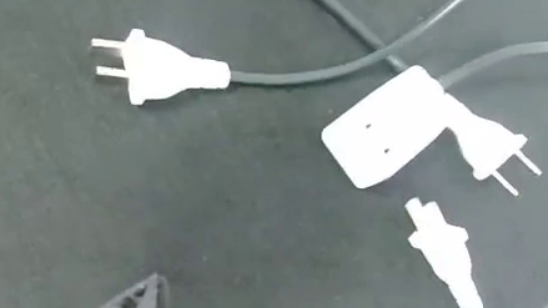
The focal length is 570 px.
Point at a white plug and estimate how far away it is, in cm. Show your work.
Position in the image: (157, 71)
Opposite edges: (157, 40), (168, 97)
Span in the image = sqrt((168 - 157)^2 + (97 - 40)^2) = 58 px
Actual span: about 2.2 cm
Distance = focal length * actual span / span in the image = 570 * 2.2 / 58 = 21.6 cm
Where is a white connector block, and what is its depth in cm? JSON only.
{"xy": [382, 134], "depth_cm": 22.7}
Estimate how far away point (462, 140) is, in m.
0.244
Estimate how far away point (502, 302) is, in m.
0.236
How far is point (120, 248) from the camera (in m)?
0.197
